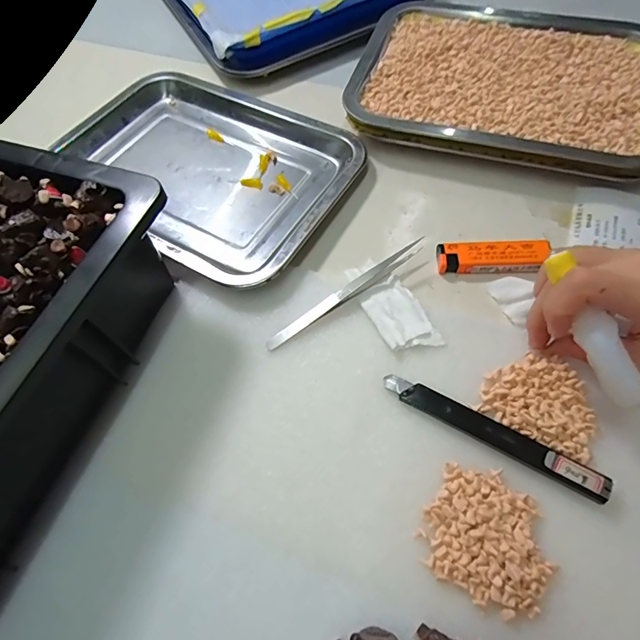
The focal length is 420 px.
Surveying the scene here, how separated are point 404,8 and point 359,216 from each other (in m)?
0.252

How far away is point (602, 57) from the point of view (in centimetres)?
38.0

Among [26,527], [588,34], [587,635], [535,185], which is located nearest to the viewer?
[587,635]

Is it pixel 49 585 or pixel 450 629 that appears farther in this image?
pixel 49 585

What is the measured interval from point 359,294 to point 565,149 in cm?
19.5

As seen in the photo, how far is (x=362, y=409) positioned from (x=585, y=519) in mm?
136

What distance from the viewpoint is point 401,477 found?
254 millimetres

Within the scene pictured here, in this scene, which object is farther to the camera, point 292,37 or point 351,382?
point 292,37

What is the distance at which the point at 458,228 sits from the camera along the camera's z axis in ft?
1.117

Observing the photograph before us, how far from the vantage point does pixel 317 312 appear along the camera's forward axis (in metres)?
0.304

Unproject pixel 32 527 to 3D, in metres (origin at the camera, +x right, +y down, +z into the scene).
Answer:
(-0.166, 0.120, 0.245)

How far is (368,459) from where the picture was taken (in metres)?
0.261

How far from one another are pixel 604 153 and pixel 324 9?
297 millimetres

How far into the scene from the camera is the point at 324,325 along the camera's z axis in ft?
0.986

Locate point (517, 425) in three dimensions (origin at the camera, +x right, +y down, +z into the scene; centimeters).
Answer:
(11.9, 6.3, 25.5)

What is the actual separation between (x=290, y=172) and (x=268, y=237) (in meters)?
0.071

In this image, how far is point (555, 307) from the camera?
229mm

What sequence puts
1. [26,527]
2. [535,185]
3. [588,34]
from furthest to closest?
[588,34]
[535,185]
[26,527]

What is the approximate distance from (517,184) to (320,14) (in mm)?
258

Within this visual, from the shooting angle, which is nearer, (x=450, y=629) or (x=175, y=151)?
(x=450, y=629)

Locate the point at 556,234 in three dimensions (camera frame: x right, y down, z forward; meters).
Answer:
(0.186, -0.067, 0.331)

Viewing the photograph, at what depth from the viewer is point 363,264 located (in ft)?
1.067

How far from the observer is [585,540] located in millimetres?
227
